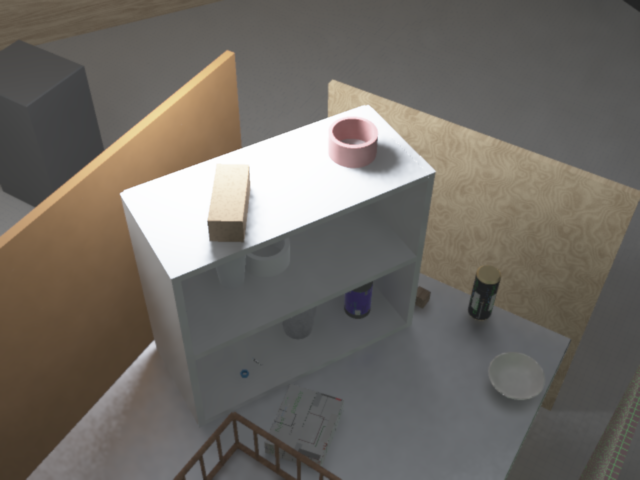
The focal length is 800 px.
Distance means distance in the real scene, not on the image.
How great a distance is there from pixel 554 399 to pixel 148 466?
1320 mm

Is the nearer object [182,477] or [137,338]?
[182,477]

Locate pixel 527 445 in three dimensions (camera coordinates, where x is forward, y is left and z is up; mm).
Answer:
(2331, -605, -599)

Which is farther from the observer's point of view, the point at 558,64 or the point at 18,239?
the point at 558,64

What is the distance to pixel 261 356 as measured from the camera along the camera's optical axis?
1.692m

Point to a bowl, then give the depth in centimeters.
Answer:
(516,375), 168.0 centimeters

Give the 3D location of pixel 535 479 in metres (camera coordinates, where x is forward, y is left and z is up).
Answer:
(2.258, -0.609, -0.677)

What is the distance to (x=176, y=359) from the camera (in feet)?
5.003

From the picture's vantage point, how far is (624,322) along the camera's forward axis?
2.645m

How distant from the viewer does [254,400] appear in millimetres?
1634

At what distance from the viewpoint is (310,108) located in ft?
11.201

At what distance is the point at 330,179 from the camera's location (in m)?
1.423

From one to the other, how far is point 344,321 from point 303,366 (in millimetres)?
148

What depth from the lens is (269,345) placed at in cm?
171.2

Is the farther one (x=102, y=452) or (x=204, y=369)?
(x=204, y=369)

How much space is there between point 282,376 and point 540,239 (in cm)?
76.7

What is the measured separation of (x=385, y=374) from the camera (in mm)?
1682

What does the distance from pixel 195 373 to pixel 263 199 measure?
1.144 ft
